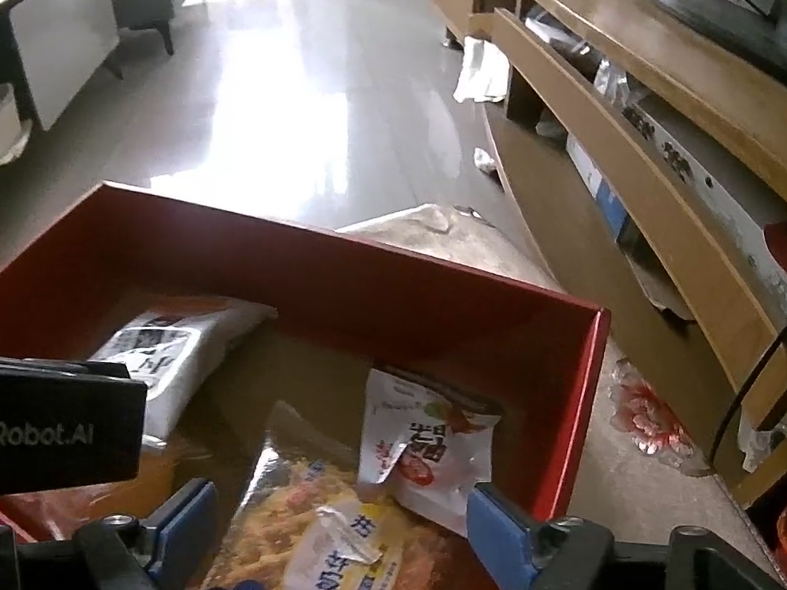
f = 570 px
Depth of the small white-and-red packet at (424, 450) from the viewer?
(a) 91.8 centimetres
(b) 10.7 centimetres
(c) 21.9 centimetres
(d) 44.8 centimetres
c
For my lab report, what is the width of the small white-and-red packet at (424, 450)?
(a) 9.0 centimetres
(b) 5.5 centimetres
b
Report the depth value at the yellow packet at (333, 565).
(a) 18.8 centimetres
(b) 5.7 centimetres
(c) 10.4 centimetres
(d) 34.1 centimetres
a
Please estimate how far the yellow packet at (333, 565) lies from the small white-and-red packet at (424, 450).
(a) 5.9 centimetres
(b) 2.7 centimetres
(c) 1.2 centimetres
a
